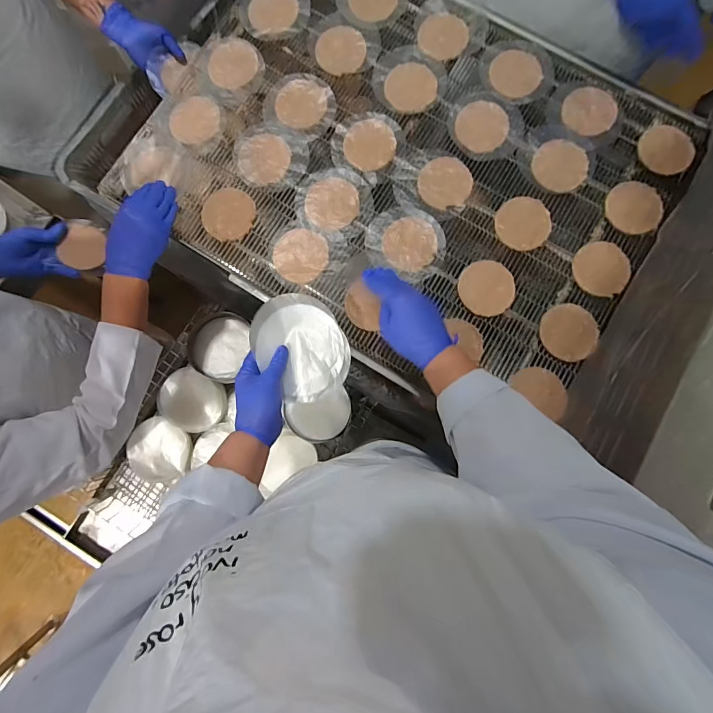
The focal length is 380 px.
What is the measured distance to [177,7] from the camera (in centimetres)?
86.4

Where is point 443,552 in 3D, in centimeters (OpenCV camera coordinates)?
(4.6, 10.4, 21.9)

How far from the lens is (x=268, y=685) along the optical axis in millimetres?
136

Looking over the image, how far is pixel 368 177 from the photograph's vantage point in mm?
606

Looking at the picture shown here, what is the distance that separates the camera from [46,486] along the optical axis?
0.466 meters

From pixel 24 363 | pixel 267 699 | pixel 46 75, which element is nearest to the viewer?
pixel 267 699

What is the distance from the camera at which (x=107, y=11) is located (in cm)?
63.5

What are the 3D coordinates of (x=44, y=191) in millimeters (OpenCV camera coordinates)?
(-802, -425, 902)

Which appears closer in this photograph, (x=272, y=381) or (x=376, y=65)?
(x=272, y=381)

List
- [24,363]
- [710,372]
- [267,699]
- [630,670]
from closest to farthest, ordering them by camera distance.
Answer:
[267,699], [630,670], [710,372], [24,363]

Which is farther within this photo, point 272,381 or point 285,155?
point 285,155

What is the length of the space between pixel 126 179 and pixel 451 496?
65.7cm

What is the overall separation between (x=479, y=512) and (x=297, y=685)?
14.4 cm

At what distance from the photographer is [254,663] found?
0.146m

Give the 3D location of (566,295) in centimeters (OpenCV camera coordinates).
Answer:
(32.3, -9.9, 61.7)

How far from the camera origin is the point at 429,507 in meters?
0.249

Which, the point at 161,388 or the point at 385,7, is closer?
the point at 385,7

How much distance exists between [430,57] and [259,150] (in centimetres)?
32.9

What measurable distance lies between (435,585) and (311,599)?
0.201 ft

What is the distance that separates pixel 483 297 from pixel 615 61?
0.559 metres

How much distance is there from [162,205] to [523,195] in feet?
1.856

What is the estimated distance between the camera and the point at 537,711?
15.1 centimetres

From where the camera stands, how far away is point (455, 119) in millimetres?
620
